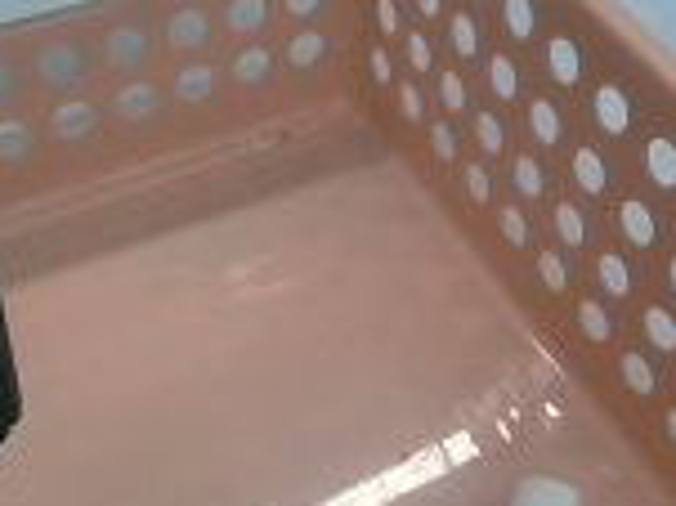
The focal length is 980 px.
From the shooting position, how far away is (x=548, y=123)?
195mm

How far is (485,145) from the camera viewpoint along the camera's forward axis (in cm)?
21.8

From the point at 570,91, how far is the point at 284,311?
0.084m

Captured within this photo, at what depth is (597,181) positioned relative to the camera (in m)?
0.187

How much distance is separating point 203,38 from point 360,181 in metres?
0.052

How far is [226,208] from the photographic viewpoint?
0.807 ft

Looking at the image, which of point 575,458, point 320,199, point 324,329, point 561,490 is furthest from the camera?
point 320,199

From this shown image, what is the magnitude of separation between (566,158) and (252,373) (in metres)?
0.083

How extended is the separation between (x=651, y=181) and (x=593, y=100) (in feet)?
0.063

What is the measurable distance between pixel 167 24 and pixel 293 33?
0.033m

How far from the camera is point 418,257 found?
0.238 metres

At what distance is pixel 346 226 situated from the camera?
24.4 centimetres

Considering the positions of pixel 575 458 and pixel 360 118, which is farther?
pixel 360 118

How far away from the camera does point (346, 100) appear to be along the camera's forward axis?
0.875 ft

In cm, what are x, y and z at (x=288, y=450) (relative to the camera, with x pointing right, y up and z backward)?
(-1.0, -4.2, -20.6)

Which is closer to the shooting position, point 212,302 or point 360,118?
point 212,302

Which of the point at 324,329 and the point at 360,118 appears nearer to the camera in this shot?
the point at 324,329

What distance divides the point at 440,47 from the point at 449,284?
56mm

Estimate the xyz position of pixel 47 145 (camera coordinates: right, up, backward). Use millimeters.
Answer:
(-66, 25, -235)

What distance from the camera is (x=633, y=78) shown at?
168mm

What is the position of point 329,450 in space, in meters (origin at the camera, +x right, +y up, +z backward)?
(-0.001, -0.042, -0.206)

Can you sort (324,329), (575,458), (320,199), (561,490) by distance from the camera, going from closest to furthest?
(561,490) → (575,458) → (324,329) → (320,199)

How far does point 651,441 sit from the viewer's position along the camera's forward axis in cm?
19.7
